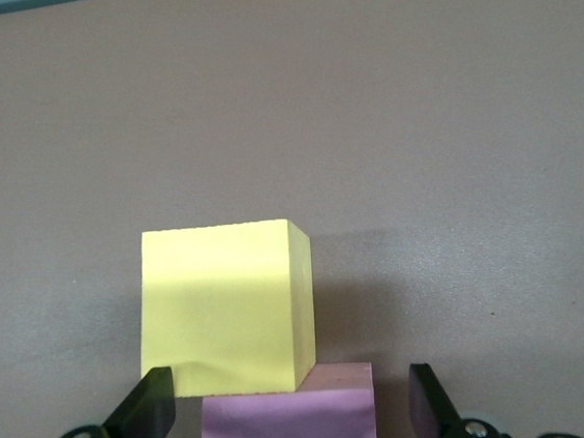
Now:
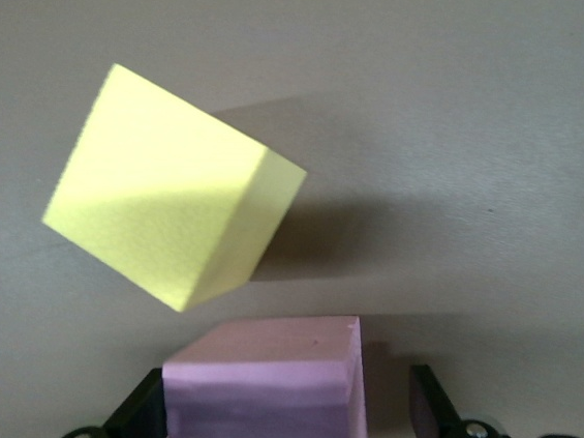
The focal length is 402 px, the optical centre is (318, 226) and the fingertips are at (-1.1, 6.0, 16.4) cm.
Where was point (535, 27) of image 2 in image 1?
[517, 162]
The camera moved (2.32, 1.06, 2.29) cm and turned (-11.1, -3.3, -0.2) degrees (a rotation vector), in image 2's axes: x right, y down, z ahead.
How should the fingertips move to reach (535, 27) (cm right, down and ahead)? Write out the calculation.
In image 1: (517, 162)
Lens distortion: small
With the camera's turn undone = (517, 162) rotated by (11.1, 3.3, 0.2) degrees = (559, 76)
Shift in y = 76 - 27 = 49 px
Pixels from centre = 76 - 226 = -150 px
Depth = (focal length × move down - pixels from centre × move ahead) / shift = (402 × 1.06 - (-150) × 2.29) / 49 = (426.12 - (-343.5)) / 49 = 769.62 / 49 = 15.7 cm
Right of the camera ≈ 8.6 cm
Down from the camera ≈ -7.9 cm
Offset = (right, down, depth) - fingertips = (8.6, -7.9, 15.7) - (-1.1, 6.0, 16.4) = (9.7, -13.9, -0.7) cm
If I closed now, would that point be between the fingertips? no
